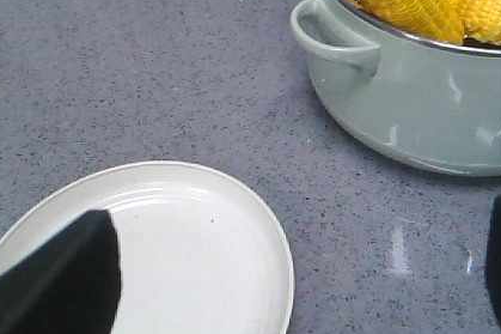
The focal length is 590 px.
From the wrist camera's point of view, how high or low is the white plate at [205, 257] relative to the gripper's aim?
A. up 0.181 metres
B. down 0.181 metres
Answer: B. down 0.181 metres
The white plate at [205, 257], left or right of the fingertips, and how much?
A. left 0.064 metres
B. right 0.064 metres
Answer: A. left 0.064 metres
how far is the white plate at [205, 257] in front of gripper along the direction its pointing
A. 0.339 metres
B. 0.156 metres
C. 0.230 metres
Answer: C. 0.230 metres
